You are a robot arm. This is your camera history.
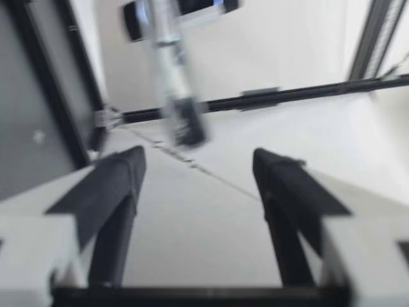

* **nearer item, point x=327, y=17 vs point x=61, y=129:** Point x=61, y=129.
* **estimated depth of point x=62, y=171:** 69.7 centimeters.
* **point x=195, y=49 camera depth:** 93.8 centimeters.
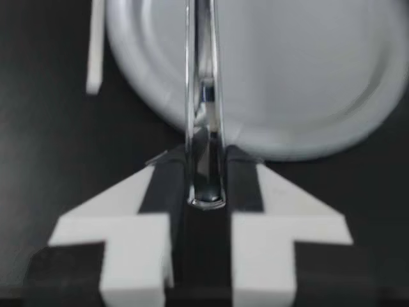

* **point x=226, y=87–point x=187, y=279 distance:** 14.4 centimeters.
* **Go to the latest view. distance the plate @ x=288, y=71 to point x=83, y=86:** 16.1 centimeters.
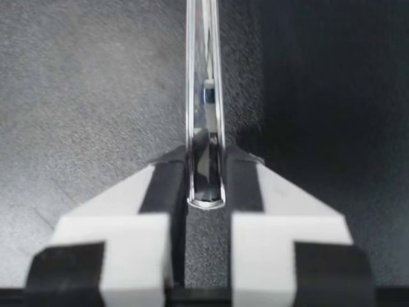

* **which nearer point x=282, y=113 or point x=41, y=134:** Point x=282, y=113.
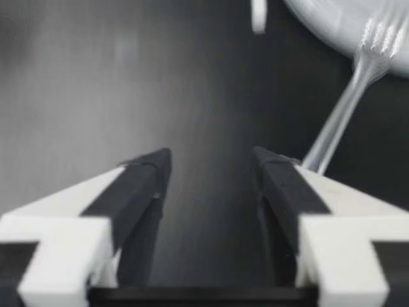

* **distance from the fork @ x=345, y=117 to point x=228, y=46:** 10.0 centimeters.
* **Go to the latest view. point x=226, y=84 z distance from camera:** 30.3 centimeters.
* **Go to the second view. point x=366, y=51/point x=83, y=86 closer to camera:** Point x=83, y=86.
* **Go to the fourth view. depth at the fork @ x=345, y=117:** 28.2 centimeters.
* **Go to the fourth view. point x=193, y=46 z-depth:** 31.2 centimeters.
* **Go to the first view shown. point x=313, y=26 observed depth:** 90.6 centimeters.
